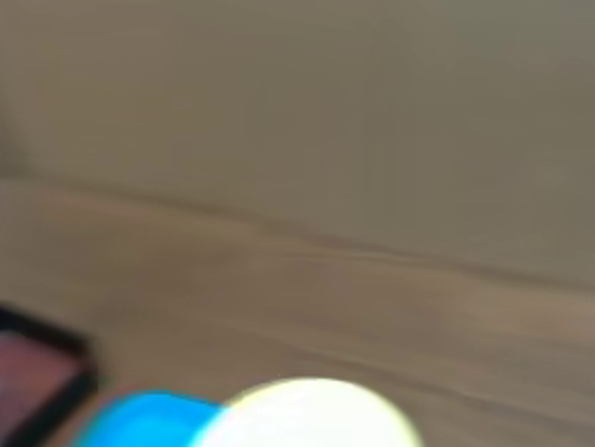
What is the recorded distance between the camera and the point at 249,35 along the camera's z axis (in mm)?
747

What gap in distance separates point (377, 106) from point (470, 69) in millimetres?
107

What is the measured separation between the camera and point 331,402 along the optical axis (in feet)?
1.96

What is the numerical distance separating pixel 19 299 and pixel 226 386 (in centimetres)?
31.3

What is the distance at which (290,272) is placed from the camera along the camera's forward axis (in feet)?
2.65

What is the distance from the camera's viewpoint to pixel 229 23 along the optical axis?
0.75 m

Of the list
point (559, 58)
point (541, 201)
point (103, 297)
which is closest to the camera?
point (559, 58)

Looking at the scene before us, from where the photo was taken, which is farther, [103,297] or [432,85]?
[103,297]

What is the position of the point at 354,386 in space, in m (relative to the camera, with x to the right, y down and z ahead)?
(0.046, 0.130, 0.595)

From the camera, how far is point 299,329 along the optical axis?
28.76 inches

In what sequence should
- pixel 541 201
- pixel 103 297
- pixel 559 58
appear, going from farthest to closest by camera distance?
pixel 103 297
pixel 541 201
pixel 559 58

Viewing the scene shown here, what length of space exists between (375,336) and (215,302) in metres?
0.18

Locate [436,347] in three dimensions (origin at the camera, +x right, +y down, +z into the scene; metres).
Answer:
(0.127, 0.113, 0.678)

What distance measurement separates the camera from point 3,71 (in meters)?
1.02

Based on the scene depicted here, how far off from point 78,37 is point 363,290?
464 mm

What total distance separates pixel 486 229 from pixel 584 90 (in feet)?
0.58

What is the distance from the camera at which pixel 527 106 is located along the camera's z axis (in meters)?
0.62

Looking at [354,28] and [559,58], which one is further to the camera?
[354,28]

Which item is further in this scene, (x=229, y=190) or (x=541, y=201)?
(x=229, y=190)

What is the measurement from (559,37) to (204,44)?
377 millimetres

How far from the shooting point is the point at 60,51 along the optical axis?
926 mm

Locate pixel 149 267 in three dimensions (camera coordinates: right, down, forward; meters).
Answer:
(-0.171, 0.051, 0.861)

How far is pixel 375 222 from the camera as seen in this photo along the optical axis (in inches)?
31.29
